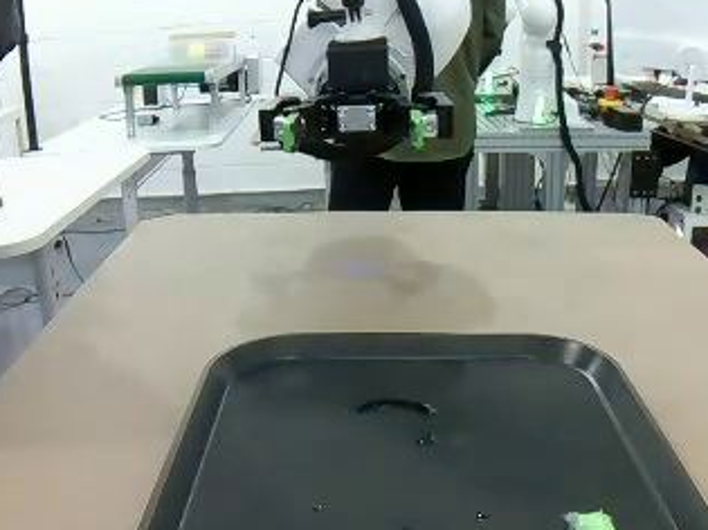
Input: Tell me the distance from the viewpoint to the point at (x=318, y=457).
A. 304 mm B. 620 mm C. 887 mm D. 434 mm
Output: D
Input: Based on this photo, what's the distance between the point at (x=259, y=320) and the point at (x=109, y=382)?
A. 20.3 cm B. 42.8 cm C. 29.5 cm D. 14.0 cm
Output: D
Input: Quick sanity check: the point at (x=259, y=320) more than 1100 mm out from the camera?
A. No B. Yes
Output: A
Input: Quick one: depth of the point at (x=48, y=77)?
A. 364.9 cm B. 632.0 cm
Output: A
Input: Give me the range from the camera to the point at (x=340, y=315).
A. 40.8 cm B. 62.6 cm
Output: B
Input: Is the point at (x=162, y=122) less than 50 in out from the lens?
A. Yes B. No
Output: B
